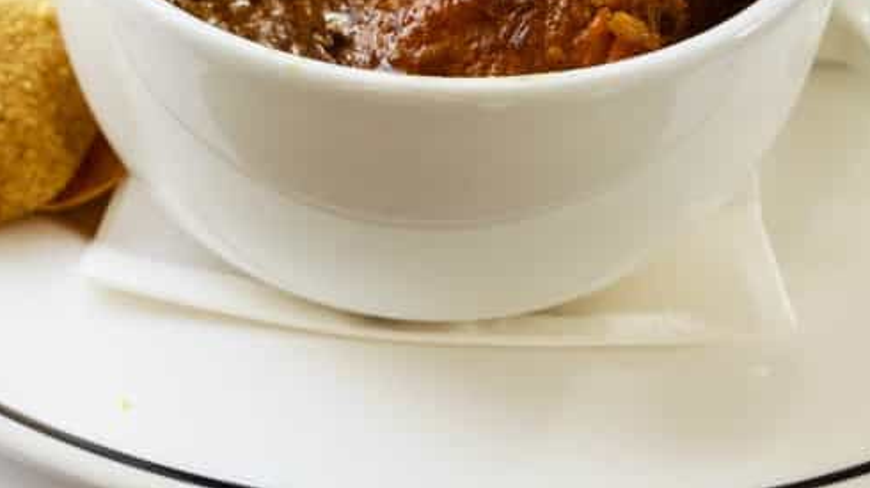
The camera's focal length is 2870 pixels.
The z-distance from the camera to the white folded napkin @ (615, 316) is 45.6 cm.
